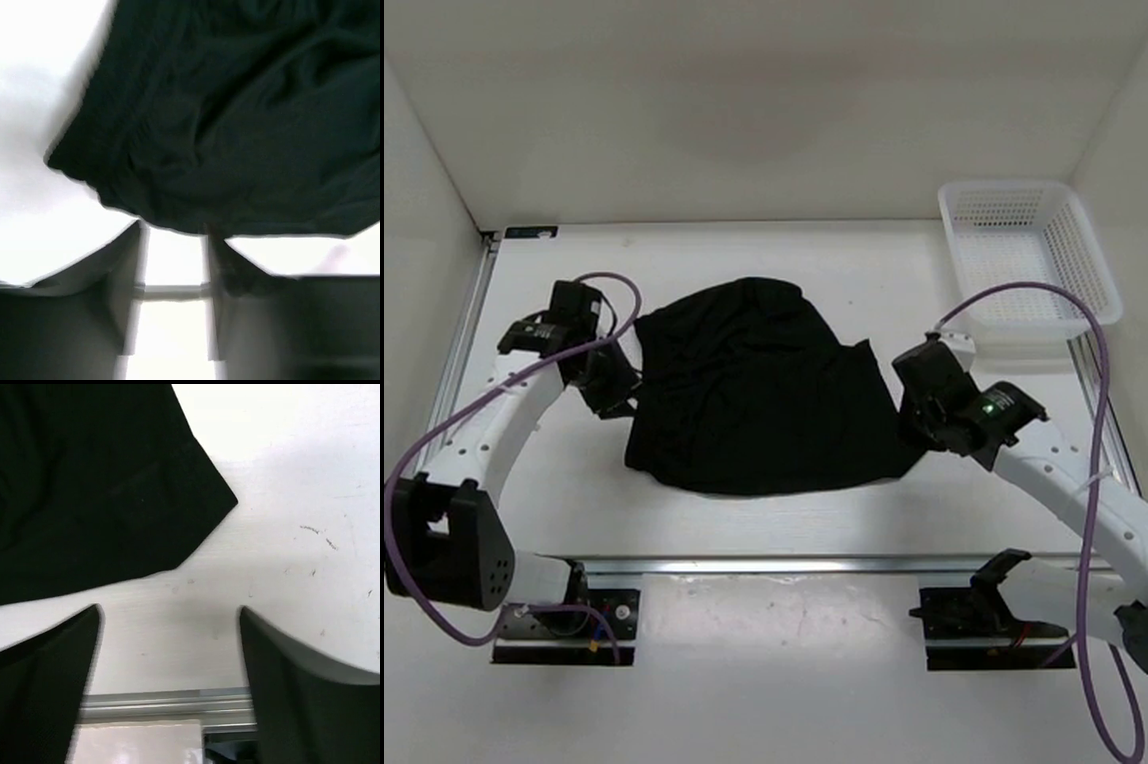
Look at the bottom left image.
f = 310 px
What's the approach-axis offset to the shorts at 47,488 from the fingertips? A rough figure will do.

12 cm.

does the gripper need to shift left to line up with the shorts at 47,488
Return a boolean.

True

